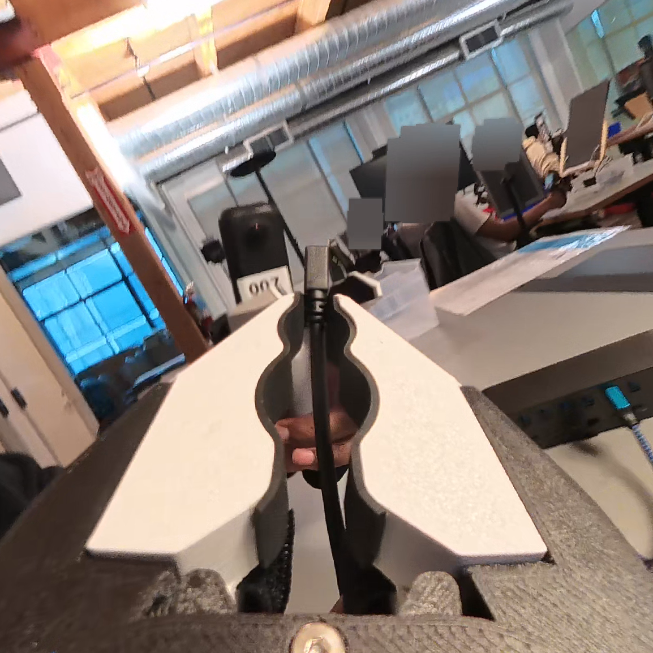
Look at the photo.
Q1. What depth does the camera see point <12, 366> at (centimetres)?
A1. I'd estimate 339 centimetres.

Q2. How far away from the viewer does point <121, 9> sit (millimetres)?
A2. 2891 millimetres.

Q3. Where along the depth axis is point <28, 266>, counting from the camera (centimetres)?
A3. Estimated at 455 centimetres.

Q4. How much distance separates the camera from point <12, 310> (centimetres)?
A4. 392 centimetres.

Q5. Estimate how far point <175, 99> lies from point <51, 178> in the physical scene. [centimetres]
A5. approx 141 centimetres

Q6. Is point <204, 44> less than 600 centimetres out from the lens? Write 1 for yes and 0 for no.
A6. 1

